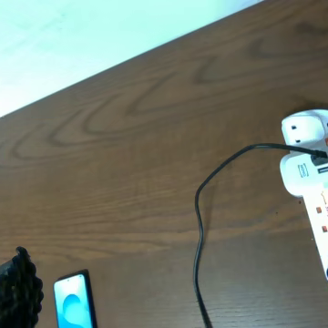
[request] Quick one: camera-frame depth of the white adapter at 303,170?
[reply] It's about 0.33 m away.
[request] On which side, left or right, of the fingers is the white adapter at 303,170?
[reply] Easy: right.
